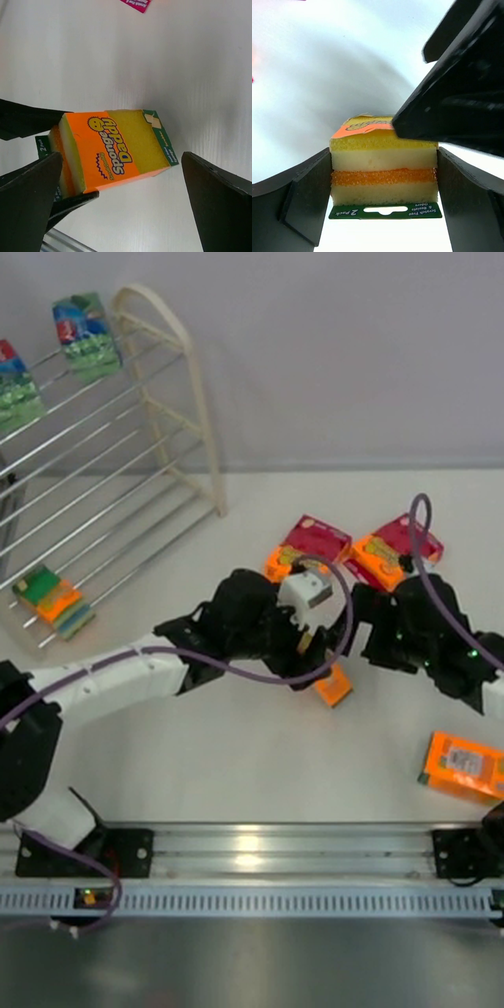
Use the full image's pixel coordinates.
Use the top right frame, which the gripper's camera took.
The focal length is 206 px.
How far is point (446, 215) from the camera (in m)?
0.120
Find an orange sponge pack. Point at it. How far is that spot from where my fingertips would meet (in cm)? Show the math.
Where the fingertips would meet: at (384, 152), depth ~ 14.9 cm
Orange sponge pack: at (383, 166), depth ~ 13.4 cm
Forward = object depth - fingertip depth = 13.4 - 14.9 = -1.5 cm
Right of the fingertips ~ 0.0 cm
Down from the fingertips ~ 0.7 cm
Distance = sqrt(forward**2 + right**2 + down**2) = sqrt((-1.5)**2 + 0.0**2 + 0.7**2) = 1.7 cm
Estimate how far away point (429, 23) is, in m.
0.293
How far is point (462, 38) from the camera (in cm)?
6.4
